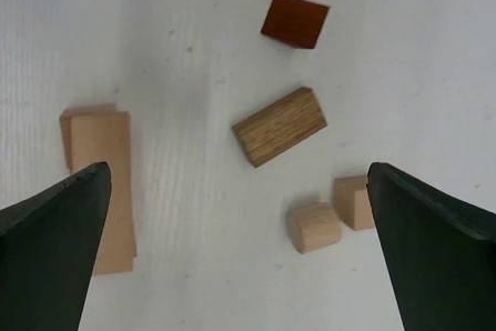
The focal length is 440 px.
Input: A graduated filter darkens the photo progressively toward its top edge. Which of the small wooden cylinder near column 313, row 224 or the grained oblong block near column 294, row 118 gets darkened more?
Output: The grained oblong block.
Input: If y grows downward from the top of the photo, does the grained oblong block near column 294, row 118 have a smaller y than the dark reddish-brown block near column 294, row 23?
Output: No.
